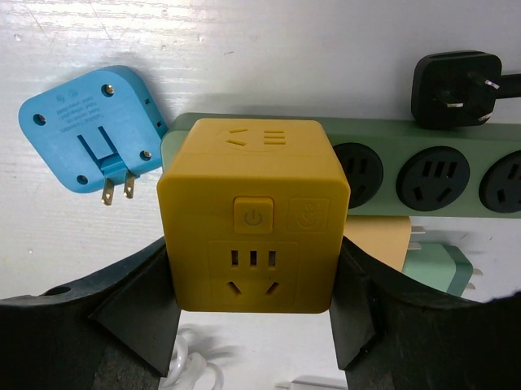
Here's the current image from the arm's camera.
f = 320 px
### Does the blue two-prong plug measure less than 20 centimetres from side to side? Return a boolean.
True

### How far from the camera would you say the blue two-prong plug is? [centimeters] Round it. Spell it out.
Sixteen centimetres.

